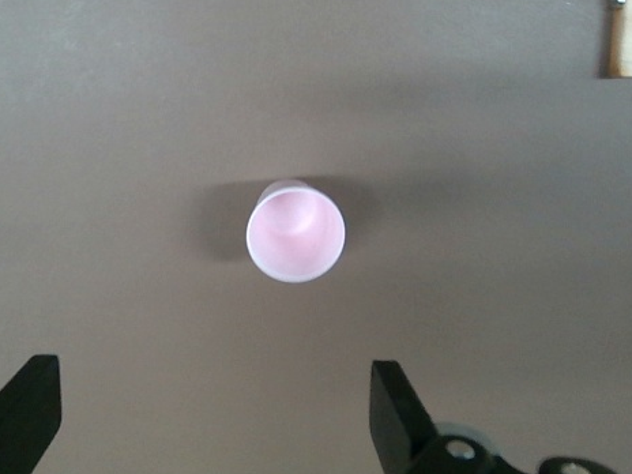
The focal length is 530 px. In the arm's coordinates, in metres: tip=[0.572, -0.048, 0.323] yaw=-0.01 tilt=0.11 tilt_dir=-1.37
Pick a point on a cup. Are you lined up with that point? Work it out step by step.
Cup: pixel (296, 232)
Where the gripper would land: (229, 186)
Offset right in the image: about 0.059 m
Offset up in the image: about -0.040 m
Image right, in the arm's axes = (cos(yaw), sin(yaw)) = (cos(-0.01), sin(-0.01)) = (1.000, -0.010)
Image up, in the arm's axes = (-sin(yaw), cos(yaw)) = (0.010, 1.000)
Move = offset right * image right + offset up * image up = 0.059 * (1.000, -0.010) + (-0.040) * (0.010, 1.000) = (0.059, -0.041) m
Target = tip + move = (0.572, -0.048) + (0.059, -0.041) = (0.631, -0.089) m
Length of the move = sqrt(0.059^2 + (-0.041)^2) = 0.072 m
Lined up (within 0.02 m)? 0.072 >= 0.02, so no
